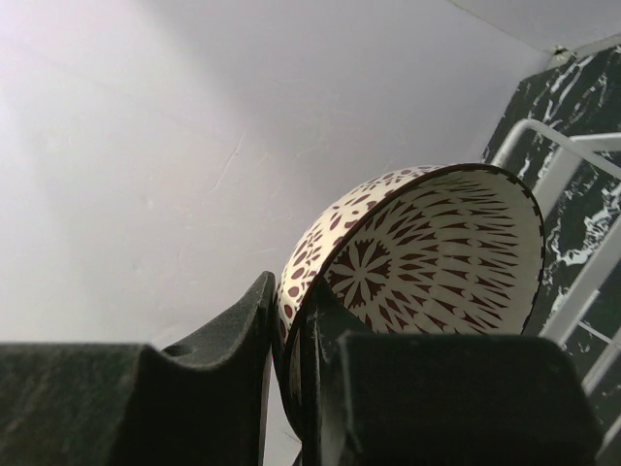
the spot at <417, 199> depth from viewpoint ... 0.168m
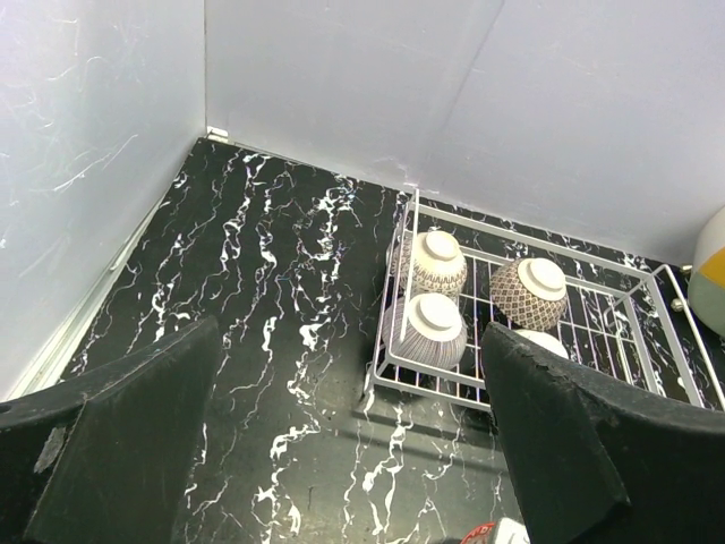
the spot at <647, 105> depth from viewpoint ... 0.683m
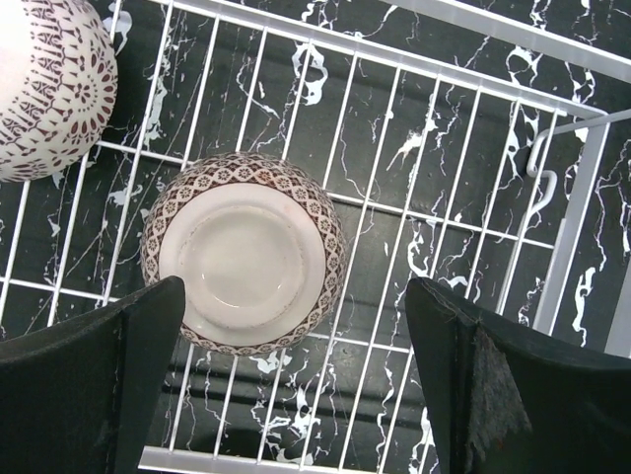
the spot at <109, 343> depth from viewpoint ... 0.091m
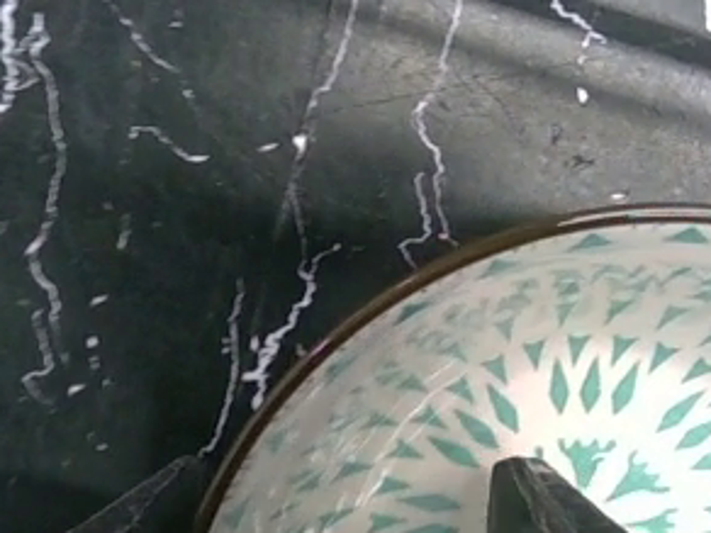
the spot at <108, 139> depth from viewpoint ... 0.167m
